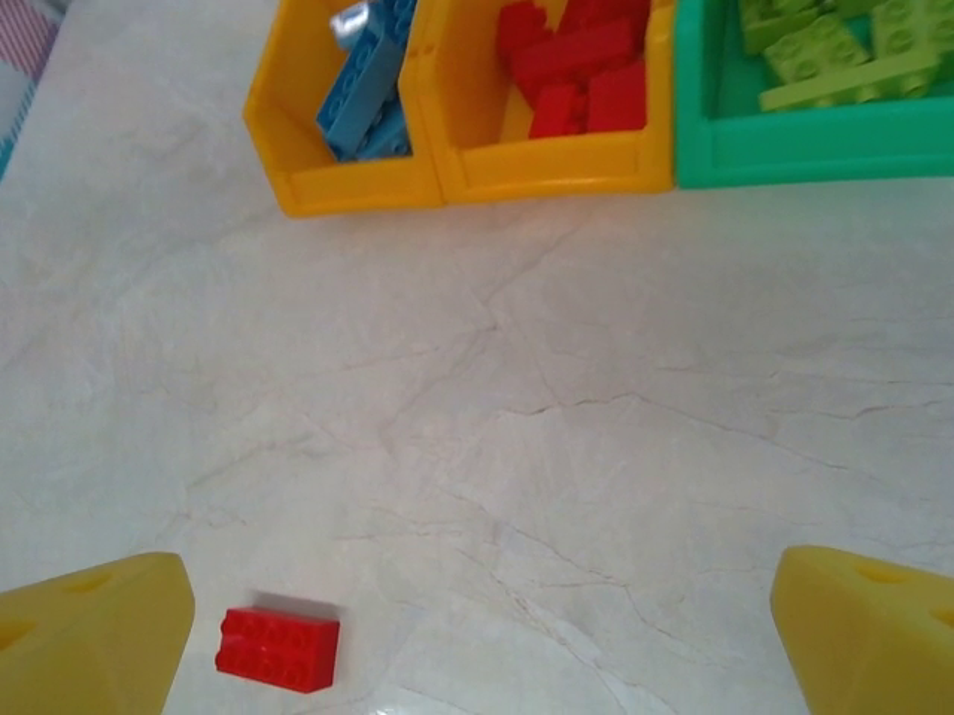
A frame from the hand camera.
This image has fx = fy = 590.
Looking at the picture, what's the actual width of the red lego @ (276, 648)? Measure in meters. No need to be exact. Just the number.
0.03
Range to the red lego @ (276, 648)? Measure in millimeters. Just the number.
299
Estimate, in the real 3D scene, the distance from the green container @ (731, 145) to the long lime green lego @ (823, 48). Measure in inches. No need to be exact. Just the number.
3
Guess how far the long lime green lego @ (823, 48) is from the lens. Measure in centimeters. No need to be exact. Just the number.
26
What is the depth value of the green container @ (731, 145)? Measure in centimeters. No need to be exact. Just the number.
25
